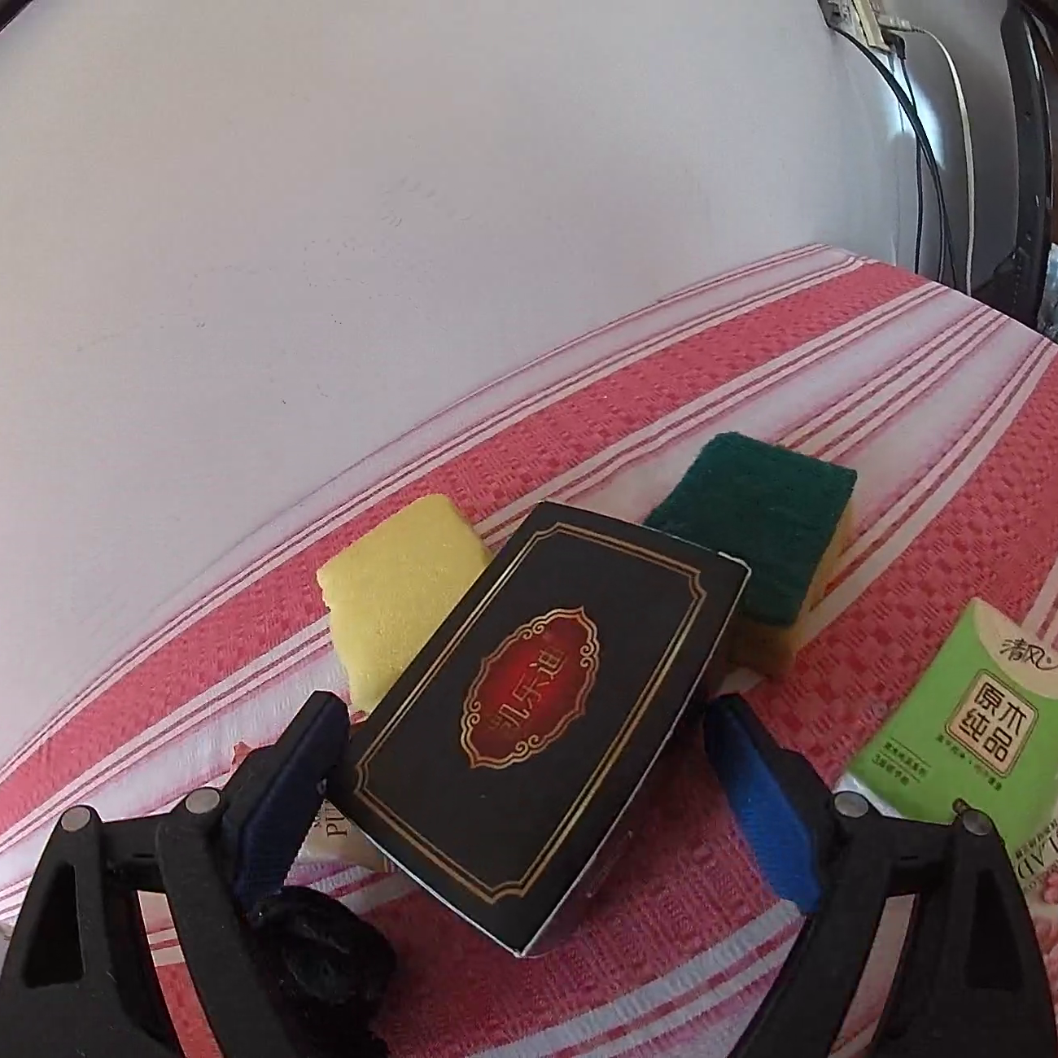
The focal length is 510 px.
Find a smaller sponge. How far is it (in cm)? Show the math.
Pixel: (398, 582)
Edges: (336, 652), (453, 505)
Span in the image = √((453 − 336)² + (652 − 505)²) = 188 px
Physical span ≈ 6.3 cm
Depth = focal length × physical span / span in the image = 510 × 6.3 / 188 = 17.1 cm
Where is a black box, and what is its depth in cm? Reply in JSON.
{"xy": [493, 773], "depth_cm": 9.5}
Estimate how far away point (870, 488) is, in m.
0.161
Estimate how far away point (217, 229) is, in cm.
16.3
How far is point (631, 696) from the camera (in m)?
0.098
